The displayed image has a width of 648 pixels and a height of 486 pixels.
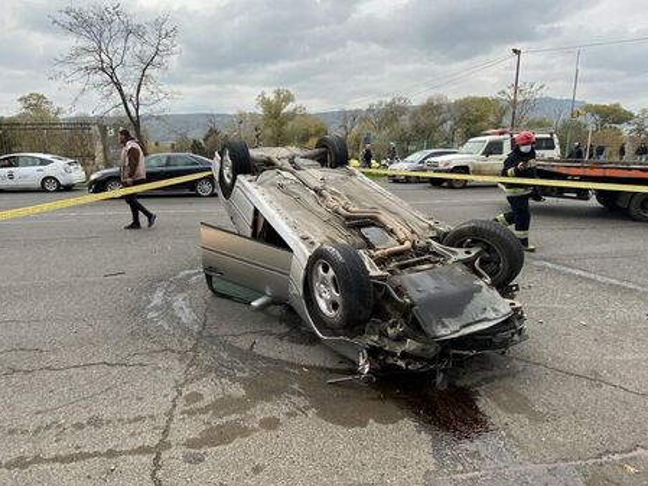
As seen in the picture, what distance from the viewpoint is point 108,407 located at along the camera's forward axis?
9.66 ft

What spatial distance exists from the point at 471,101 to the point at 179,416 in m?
64.3

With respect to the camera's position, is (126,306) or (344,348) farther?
(126,306)

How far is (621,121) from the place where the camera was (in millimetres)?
65476

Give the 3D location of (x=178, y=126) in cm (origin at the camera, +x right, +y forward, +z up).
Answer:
(-1296, 4195, 1038)

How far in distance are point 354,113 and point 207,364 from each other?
65.4 m

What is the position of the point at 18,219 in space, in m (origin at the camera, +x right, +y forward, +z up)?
(-6.55, 9.81, 0.50)

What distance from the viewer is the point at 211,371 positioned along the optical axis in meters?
3.45

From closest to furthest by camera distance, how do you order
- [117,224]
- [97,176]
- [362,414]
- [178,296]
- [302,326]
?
[362,414] → [302,326] → [178,296] → [117,224] → [97,176]

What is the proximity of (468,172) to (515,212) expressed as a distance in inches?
451

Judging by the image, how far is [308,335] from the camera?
4.09 metres

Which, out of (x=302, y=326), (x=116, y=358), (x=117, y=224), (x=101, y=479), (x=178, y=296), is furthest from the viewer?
(x=117, y=224)

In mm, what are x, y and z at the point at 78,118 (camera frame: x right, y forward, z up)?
(-12563, 23755, 6363)

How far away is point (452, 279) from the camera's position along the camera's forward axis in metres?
3.35

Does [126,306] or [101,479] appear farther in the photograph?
[126,306]

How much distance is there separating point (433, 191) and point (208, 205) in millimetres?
7905

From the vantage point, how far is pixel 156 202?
1304 cm

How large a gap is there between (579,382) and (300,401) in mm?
1909

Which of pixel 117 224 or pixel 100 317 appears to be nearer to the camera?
pixel 100 317

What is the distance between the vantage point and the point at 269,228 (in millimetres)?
4320

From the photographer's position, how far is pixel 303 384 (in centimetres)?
331

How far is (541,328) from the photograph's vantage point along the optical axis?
4388 millimetres

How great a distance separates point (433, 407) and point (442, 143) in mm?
36916
